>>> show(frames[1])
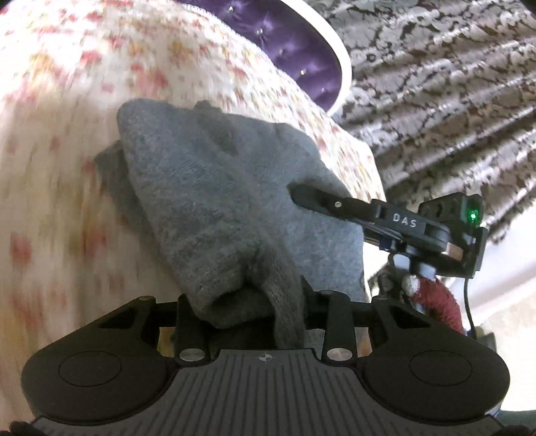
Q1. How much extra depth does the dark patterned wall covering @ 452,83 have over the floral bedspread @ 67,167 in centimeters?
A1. 48.1 cm.

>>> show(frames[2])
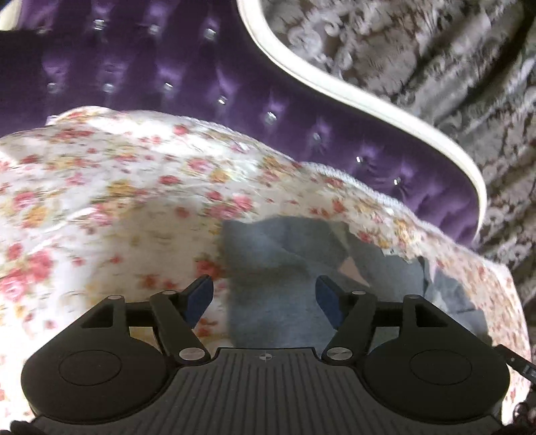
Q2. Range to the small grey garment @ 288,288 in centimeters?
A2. 19.3 cm.

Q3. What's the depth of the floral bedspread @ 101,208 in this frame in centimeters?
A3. 18.4 cm.

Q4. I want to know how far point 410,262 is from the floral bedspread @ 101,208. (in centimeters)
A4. 39.0 cm.

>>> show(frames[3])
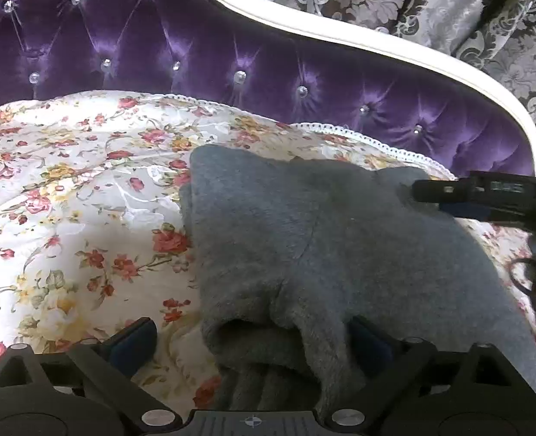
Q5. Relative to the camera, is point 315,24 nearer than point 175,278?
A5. No.

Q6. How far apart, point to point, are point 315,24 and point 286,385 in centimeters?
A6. 46.1 cm.

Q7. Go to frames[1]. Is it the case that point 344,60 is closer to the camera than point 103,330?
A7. No.

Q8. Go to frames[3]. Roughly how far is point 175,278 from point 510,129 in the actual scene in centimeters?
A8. 61.4 cm.

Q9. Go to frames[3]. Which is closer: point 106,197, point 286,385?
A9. Point 286,385.

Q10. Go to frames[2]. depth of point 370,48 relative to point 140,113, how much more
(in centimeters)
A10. 6.4 cm.

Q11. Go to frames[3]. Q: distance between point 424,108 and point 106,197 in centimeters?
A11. 45.0 cm.

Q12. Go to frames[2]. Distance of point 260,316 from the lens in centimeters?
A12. 16.7 cm.

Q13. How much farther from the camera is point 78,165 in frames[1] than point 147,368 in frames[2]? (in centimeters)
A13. 6.7 cm.

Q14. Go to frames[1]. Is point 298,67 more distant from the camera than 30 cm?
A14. Yes.

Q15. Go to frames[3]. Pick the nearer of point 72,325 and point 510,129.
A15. Point 72,325.

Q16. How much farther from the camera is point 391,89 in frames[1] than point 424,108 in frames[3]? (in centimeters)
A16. 24.1 cm.

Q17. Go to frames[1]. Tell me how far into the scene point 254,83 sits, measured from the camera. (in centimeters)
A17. 39.2 cm.

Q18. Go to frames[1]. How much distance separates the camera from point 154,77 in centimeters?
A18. 20.5 cm.

